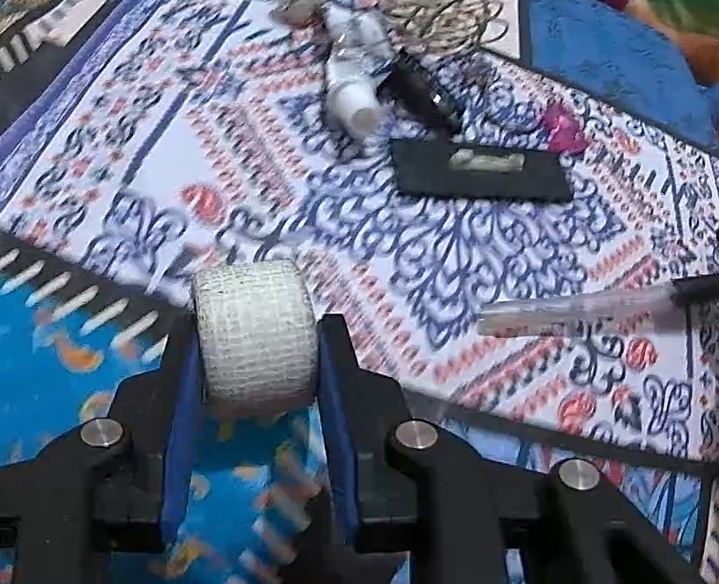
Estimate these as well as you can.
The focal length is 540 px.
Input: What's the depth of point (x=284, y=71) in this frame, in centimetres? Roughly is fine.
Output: Approximately 20cm.
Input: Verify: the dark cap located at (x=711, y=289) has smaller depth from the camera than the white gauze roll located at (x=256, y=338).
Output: No.
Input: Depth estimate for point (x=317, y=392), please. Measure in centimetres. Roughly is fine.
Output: Approximately 12cm.
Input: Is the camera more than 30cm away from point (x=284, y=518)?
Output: No.
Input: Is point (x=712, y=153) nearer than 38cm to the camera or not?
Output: Yes.
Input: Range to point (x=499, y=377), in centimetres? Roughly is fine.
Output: Approximately 16cm.
